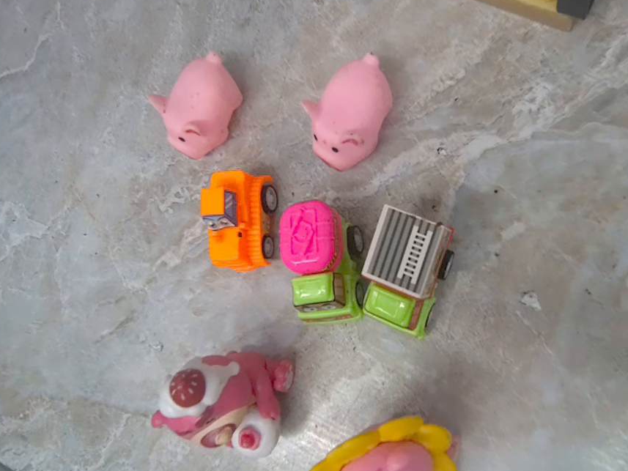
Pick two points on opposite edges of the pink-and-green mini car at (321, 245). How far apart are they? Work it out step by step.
Physical size ≈ 5.1 cm
Edges: (319, 201), (327, 321)
Apparent size = √((327 - 319)² + (321 - 201)²) = 120 px
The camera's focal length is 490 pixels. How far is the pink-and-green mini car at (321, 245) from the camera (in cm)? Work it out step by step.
Distance from the camera = focal length · physical size / apparent size = 490 · 5.1 / 120 = 20.8 cm
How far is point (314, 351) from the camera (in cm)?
24.0
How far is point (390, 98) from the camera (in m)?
0.23
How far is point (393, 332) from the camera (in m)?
0.23
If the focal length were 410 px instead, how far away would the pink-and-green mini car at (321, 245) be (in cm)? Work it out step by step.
Distance from the camera = focal length · physical size / apparent size = 410 · 5.1 / 120 = 17.4 cm
